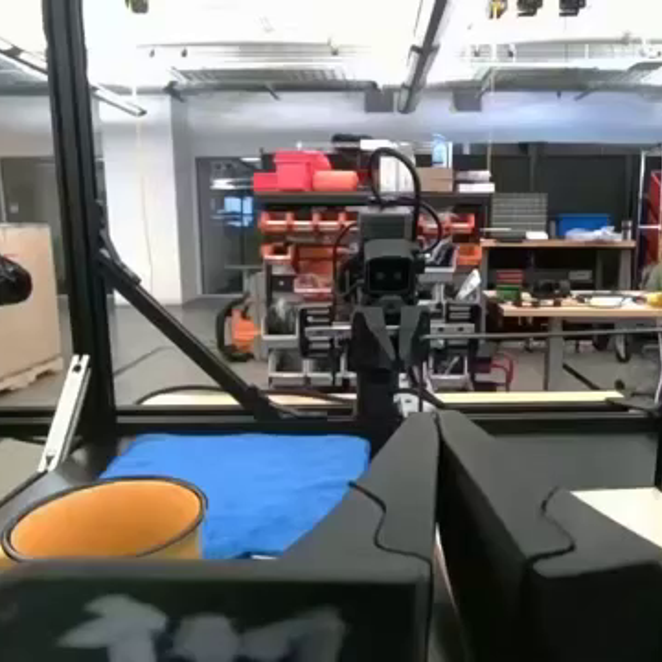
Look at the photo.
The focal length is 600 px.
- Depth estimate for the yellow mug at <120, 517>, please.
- approx. 39 cm
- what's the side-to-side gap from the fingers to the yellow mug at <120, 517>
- 18 cm left
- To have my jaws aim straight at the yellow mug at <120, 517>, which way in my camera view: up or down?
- down
